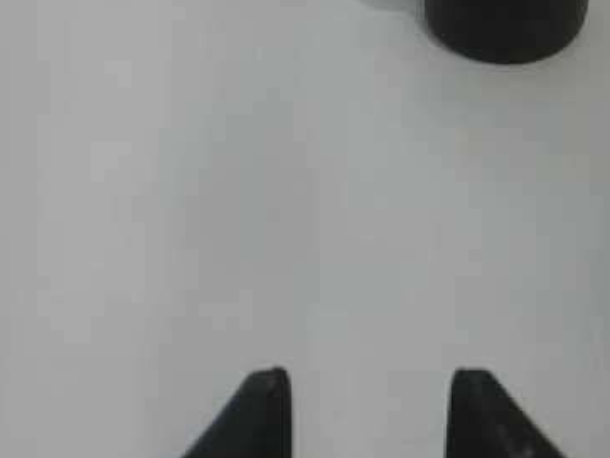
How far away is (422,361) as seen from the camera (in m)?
0.327

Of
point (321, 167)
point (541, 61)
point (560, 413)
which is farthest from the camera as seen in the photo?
point (541, 61)

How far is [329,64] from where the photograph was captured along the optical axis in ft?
1.486

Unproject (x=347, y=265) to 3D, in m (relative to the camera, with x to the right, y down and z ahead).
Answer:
(0.019, 0.016, 0.360)

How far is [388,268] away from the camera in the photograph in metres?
0.357

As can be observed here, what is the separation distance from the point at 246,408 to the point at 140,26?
0.419 meters

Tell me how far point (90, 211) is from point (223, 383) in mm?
117

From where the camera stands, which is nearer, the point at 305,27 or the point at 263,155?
the point at 263,155

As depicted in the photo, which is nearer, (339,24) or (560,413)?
(560,413)

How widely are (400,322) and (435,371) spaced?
2.7 centimetres

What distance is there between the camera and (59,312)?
355 mm

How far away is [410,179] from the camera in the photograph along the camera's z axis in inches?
15.41

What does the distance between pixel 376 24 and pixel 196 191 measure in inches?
6.25

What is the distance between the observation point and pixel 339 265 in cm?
36.1

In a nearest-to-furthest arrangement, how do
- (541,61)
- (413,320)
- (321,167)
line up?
(413,320)
(321,167)
(541,61)

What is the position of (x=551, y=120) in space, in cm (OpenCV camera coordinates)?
(12.4, -5.5, 41.1)

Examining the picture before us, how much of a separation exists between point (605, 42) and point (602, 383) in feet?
0.711

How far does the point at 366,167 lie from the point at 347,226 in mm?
39

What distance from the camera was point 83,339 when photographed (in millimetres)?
345

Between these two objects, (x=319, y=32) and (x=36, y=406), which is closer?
(x=36, y=406)

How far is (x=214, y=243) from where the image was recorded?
1.226ft

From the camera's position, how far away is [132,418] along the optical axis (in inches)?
12.60

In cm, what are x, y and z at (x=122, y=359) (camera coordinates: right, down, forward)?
(-7.3, 5.2, 33.8)
